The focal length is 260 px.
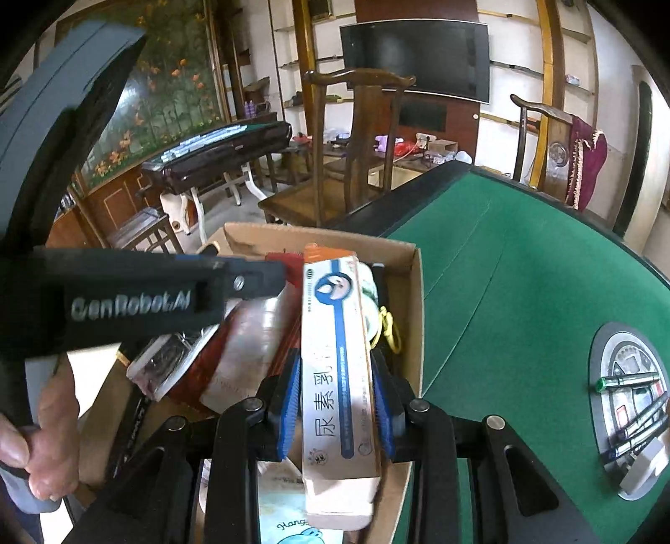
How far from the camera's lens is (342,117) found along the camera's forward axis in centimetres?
221.1

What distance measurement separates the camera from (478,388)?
16.0 centimetres

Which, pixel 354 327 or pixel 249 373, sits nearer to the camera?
pixel 354 327

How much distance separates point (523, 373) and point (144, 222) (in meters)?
1.683

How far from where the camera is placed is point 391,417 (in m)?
0.071

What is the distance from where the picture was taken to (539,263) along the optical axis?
9.91 inches

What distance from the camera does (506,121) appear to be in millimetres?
1292

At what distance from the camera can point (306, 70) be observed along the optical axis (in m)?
1.899

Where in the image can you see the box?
(413,293)

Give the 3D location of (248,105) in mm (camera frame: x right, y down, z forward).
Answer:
(-981, -2201, 2381)

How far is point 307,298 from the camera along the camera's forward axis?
0.127 m

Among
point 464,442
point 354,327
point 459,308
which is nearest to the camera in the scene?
point 464,442

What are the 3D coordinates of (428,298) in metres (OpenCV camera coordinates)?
(0.092, 0.009, 0.230)

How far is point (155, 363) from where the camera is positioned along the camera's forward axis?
121mm

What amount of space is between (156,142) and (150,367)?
2883mm

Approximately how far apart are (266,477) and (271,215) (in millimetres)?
1087

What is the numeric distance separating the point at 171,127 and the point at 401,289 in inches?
116.86

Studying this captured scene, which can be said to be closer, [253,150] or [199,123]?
[253,150]
